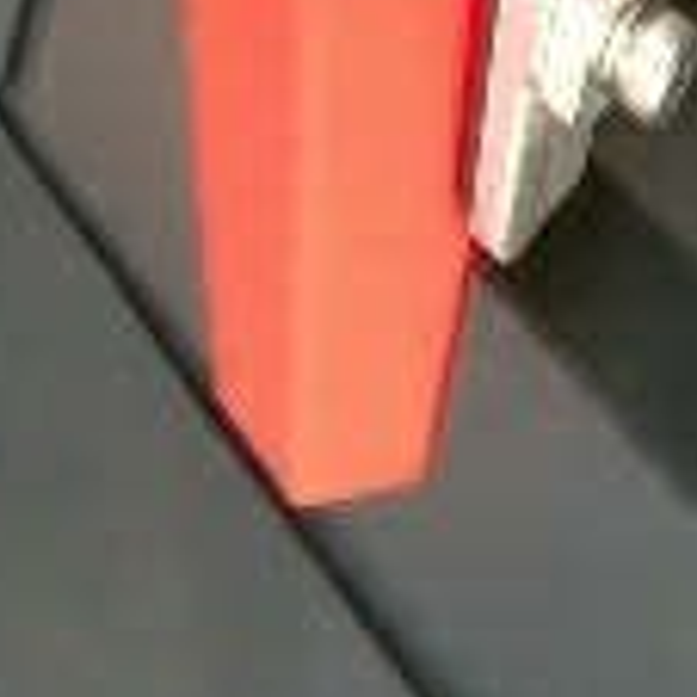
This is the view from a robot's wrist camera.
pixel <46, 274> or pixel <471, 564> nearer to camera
Pixel <471, 564>.

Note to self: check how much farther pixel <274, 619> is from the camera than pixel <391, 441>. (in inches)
6.9 inches.

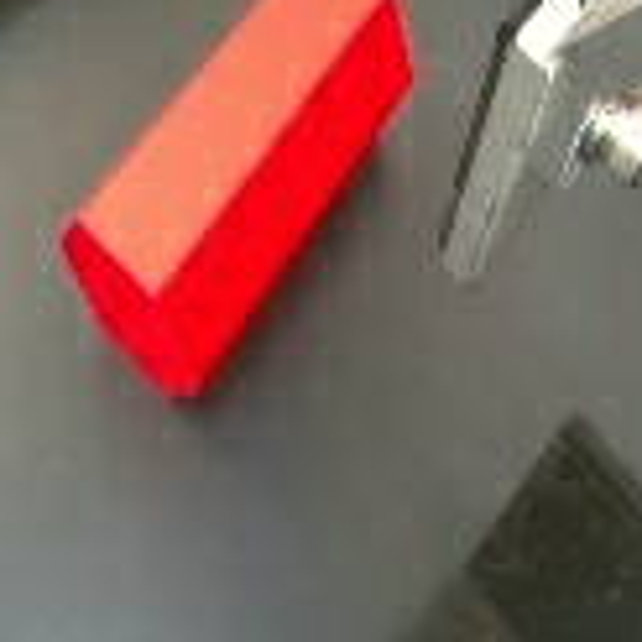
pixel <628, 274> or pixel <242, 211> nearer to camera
Pixel <242, 211>.

